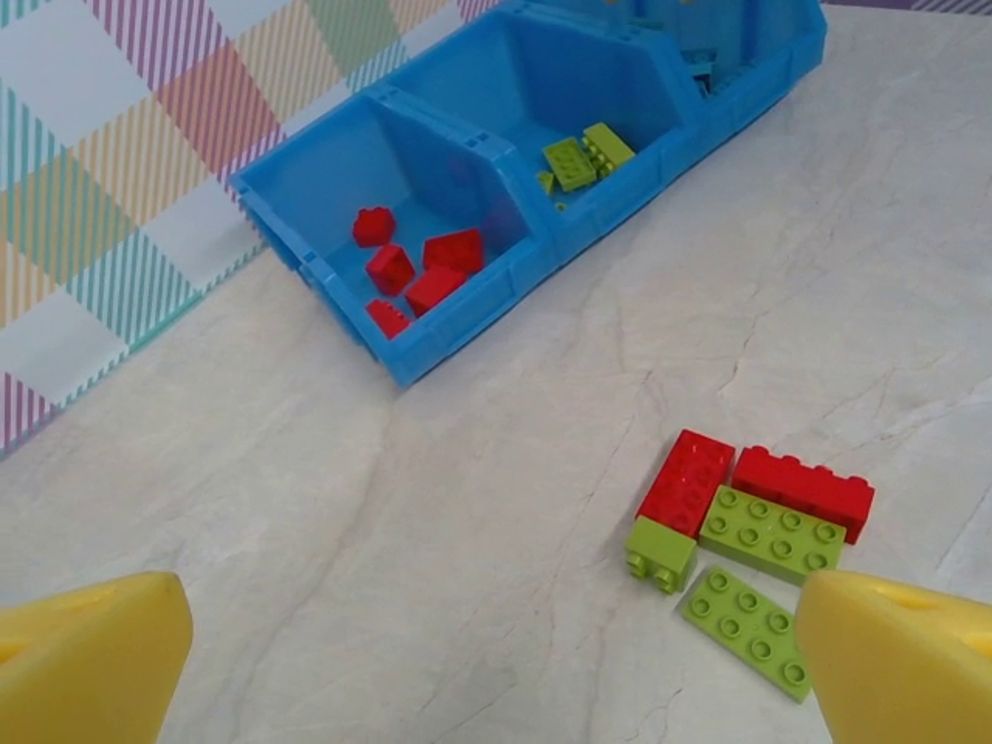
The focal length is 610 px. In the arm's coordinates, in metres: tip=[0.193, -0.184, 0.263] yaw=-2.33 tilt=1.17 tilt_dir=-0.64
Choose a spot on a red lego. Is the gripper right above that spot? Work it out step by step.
Red lego: at (676, 502)
Going straight down, the gripper lands: below the picture
Offset right in the picture ≈ 0.044 m
Offset up in the picture ≈ 0.127 m
Picture right, in the arm's axes = (cos(yaw), sin(yaw)) = (cos(-2.33), sin(-2.33)) = (-0.688, -0.725)
Picture up, in the arm's axes = (-sin(yaw), cos(yaw)) = (0.725, -0.688)
Move = offset right · picture right + offset up · picture up = 0.044 · (-0.688, -0.725) + 0.127 · (0.725, -0.688) = (0.062, -0.119) m
Goal = tip + move = (0.193, -0.184) + (0.062, -0.119) = (0.255, -0.303) m
Length of the move = √(0.062² + (-0.119)²) = 0.134 m
Lined up (within 0.02 m)? 0.134 ≥ 0.02, so no
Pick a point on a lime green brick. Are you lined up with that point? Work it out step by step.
Lime green brick: at (659, 554)
Going straight down, the gripper lands: below the picture
Offset right in the picture ≈ 0.029 m
Offset up in the picture ≈ 0.095 m
Picture right, in the arm's axes = (cos(yaw), sin(yaw)) = (cos(-2.33), sin(-2.33)) = (-0.688, -0.725)
Picture up, in the arm's axes = (-sin(yaw), cos(yaw)) = (0.725, -0.688)
Move = offset right · picture right + offset up · picture up = 0.029 · (-0.688, -0.725) + 0.095 · (0.725, -0.688) = (0.049, -0.086) m
Goal = tip + move = (0.193, -0.184) + (0.049, -0.086) = (0.242, -0.270) m
Length of the move = √(0.049² + (-0.086)²) = 0.099 m
Lined up (within 0.02 m)? 0.099 ≥ 0.02, so no
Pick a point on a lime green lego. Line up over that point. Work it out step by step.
Lime green lego: at (786, 543)
Going straight down, the gripper lands: below the picture
Offset right in the picture ≈ 0.092 m
Offset up in the picture ≈ 0.097 m
Picture right, in the arm's axes = (cos(yaw), sin(yaw)) = (cos(-2.33), sin(-2.33)) = (-0.688, -0.725)
Picture up, in the arm's axes = (-sin(yaw), cos(yaw)) = (0.725, -0.688)
Move = offset right · picture right + offset up · picture up = 0.092 · (-0.688, -0.725) + 0.097 · (0.725, -0.688) = (0.007, -0.133) m
Goal = tip + move = (0.193, -0.184) + (0.007, -0.133) = (0.200, -0.317) m
Length of the move = √(0.007² + (-0.133)²) = 0.133 m
Lined up already (within 0.02 m)? 0.133 ≥ 0.02, so no
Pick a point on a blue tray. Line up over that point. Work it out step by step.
Blue tray: at (439, 143)
Going straight down, the gripper lands: below the picture
Offset right in the picture ≈ -0.075 m
Offset up in the picture ≈ 0.403 m
Picture right, in the arm's axes = (cos(yaw), sin(yaw)) = (cos(-2.33), sin(-2.33)) = (-0.688, -0.725)
Picture up, in the arm's axes = (-sin(yaw), cos(yaw)) = (0.725, -0.688)
Move = offset right · picture right + offset up · picture up = -0.075 · (-0.688, -0.725) + 0.403 · (0.725, -0.688) = (0.344, -0.223) m
Goal = tip + move = (0.193, -0.184) + (0.344, -0.223) = (0.537, -0.407) m
Length of the move = √(0.344² + (-0.223)²) = 0.410 m
Lined up already (within 0.02 m)? 0.410 ≥ 0.02, so no
